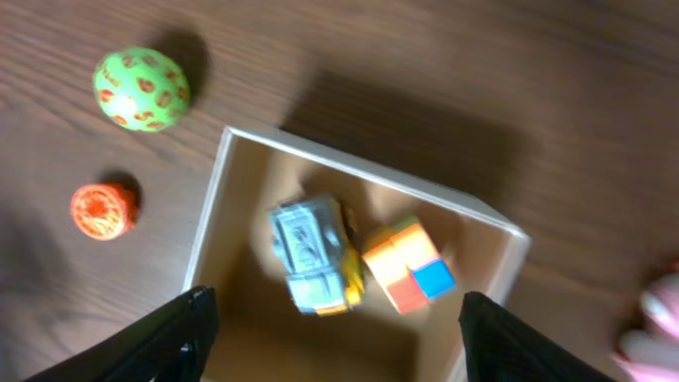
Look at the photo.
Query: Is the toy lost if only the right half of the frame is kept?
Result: yes
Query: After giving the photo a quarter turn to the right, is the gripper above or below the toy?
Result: below
